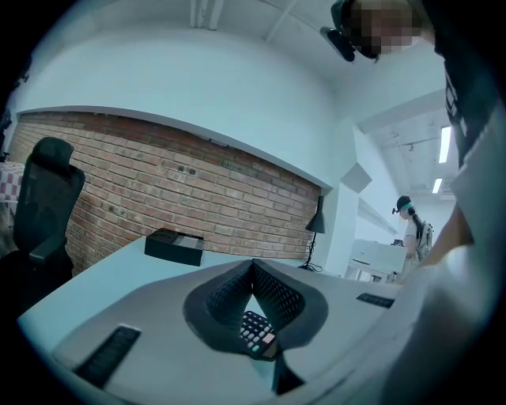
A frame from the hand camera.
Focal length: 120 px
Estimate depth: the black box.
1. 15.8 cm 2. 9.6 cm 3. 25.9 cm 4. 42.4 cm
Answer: 4
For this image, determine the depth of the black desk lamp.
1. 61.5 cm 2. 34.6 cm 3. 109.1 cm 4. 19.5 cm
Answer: 1
